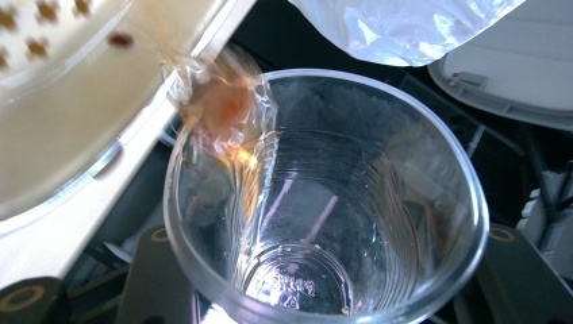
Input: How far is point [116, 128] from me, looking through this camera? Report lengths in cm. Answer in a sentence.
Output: Point [116, 128] sits about 9.9 cm away.
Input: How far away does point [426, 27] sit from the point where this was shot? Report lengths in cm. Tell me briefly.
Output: Maybe 21.0 cm.
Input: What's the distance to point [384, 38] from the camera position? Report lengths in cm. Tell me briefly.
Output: About 22.4 cm from the camera.
